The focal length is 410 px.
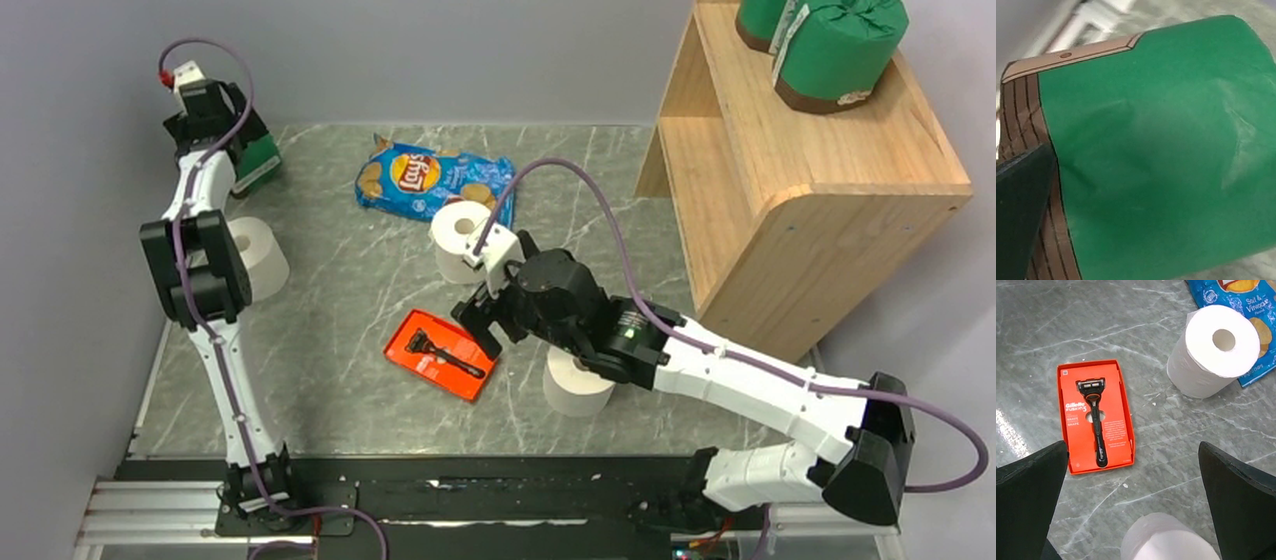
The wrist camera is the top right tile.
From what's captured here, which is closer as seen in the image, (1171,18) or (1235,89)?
(1235,89)

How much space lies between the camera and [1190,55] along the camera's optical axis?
14.9 centimetres

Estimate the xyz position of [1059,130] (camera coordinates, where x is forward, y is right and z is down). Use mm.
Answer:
(139, -25, -3)

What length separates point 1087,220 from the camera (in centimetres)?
14.2

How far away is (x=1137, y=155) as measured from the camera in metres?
0.140

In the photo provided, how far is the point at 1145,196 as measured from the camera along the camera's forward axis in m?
0.141

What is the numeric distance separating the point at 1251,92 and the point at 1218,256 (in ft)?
0.195

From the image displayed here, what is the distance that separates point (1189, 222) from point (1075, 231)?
38 millimetres

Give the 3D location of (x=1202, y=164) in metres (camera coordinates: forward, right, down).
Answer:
(0.141, 0.023, 0.008)

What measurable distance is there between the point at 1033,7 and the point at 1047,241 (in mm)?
167

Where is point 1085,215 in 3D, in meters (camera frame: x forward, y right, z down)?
(0.142, -0.016, 0.025)

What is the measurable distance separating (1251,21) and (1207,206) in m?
0.175

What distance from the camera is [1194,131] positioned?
0.460 ft

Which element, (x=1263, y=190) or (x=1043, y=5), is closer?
(x=1263, y=190)

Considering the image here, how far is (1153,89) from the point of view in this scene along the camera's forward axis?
14.2 centimetres

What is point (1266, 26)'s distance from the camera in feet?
0.897

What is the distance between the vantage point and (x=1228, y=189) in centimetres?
14.3

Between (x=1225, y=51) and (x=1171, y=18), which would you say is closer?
(x=1225, y=51)

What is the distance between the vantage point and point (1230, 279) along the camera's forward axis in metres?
0.251

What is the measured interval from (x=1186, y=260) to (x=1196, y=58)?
7.2 cm
